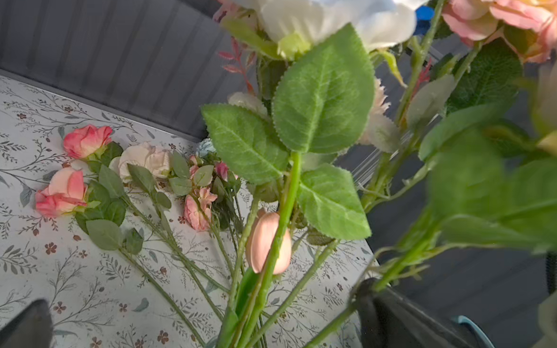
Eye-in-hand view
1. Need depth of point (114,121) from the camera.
About 638 millimeters.
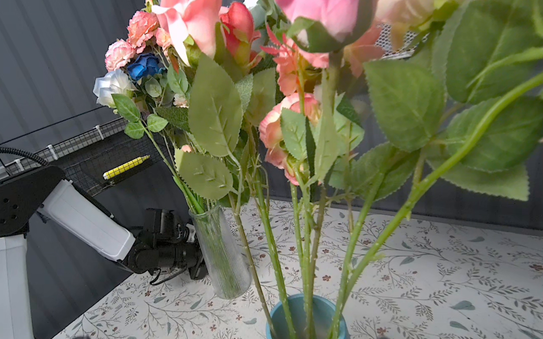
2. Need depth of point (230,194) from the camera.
About 230 millimeters.
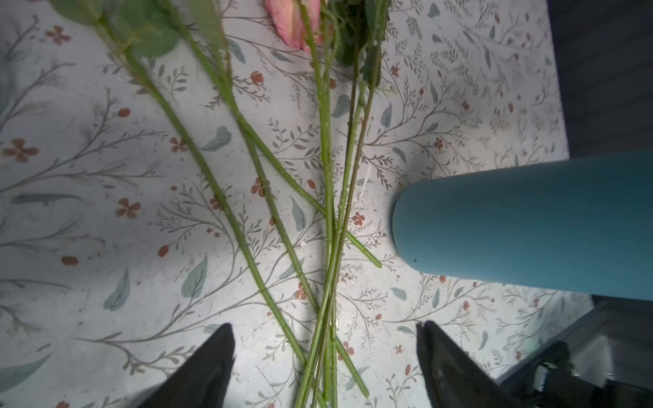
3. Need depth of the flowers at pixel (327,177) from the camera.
About 211 millimeters.
